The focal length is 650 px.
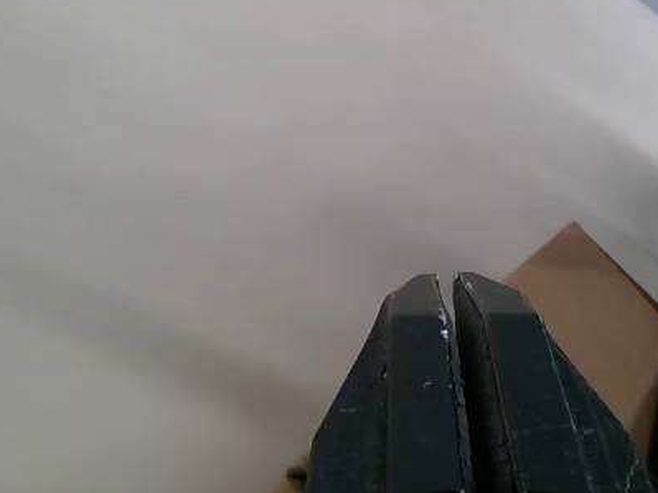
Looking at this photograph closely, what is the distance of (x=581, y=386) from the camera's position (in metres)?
0.066

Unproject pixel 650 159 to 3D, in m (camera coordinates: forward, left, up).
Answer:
(0.356, -0.185, 0.050)

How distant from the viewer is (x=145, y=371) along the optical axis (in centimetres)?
14.0

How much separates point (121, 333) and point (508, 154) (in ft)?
0.628

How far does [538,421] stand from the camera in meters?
0.060

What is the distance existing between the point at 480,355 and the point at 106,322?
9.8 cm

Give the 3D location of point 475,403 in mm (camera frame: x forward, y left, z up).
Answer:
(68, -16, -17)

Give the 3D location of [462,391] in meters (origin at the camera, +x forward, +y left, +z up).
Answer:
(0.069, -0.014, -0.016)

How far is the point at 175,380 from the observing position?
0.141 metres

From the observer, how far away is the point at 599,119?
350 millimetres

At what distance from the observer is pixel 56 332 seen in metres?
0.138

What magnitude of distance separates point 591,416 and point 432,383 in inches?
0.63

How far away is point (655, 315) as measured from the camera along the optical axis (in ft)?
0.425

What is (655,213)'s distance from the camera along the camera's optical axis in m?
0.318

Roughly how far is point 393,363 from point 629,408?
0.067m

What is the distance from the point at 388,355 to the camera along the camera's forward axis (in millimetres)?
71
